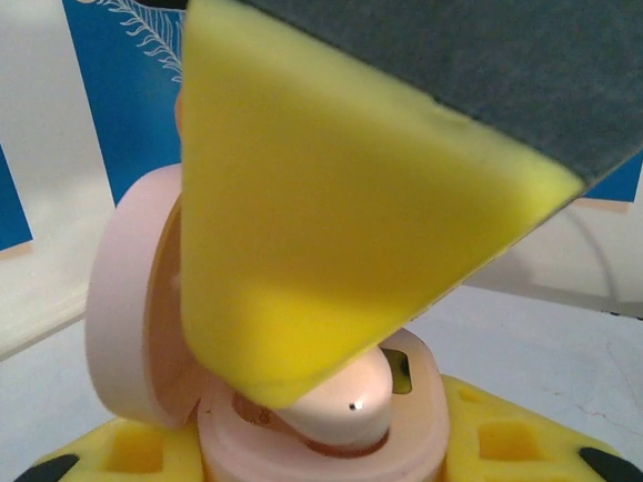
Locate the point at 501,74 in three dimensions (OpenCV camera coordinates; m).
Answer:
(0.013, -0.012, 0.032)

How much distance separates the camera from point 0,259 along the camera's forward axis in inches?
21.29

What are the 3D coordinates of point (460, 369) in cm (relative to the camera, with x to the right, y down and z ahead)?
(15.1, 14.0, 47.4)

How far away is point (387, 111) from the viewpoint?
0.106 feet

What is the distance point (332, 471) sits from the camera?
6.1 cm

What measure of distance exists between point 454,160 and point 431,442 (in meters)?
0.051

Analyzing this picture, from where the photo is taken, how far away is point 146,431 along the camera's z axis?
73 millimetres

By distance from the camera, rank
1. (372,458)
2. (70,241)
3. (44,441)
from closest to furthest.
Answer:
1. (372,458)
2. (44,441)
3. (70,241)

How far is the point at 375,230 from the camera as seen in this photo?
3.6 cm

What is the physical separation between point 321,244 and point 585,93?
2.3cm

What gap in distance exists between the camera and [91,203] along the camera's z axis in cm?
63.4

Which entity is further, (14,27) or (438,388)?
(14,27)

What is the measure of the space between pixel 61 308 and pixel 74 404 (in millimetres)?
208

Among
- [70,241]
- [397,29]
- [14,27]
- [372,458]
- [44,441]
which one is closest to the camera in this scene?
[397,29]

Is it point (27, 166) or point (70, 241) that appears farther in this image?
point (70, 241)

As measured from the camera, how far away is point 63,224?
0.604 metres

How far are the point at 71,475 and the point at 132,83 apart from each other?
27.80 inches

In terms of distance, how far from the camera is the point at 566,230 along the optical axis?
0.615m

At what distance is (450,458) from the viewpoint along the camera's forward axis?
6.7 centimetres

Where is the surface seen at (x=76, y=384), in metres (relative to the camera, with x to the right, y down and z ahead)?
(-0.277, 0.162, 0.487)

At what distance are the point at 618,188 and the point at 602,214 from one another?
40mm

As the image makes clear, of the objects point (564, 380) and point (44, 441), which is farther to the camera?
point (564, 380)

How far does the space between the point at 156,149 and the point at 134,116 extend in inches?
2.48
